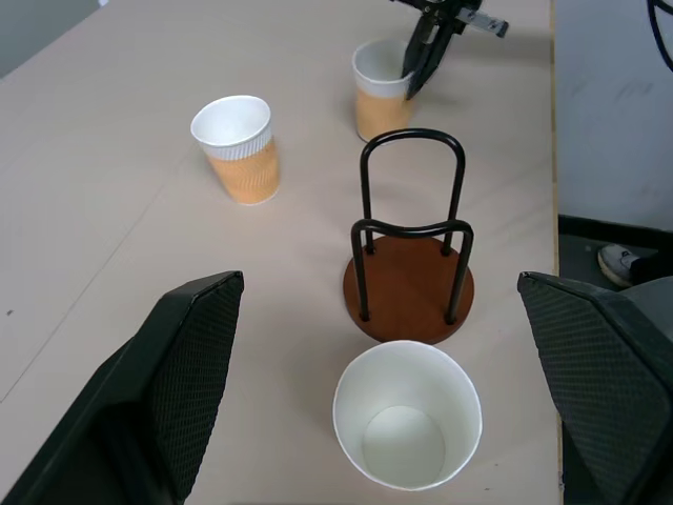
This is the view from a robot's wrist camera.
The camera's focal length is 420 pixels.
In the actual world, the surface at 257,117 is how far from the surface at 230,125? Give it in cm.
2.8 cm

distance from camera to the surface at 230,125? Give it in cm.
38.7 cm

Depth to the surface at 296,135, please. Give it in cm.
46.4 cm

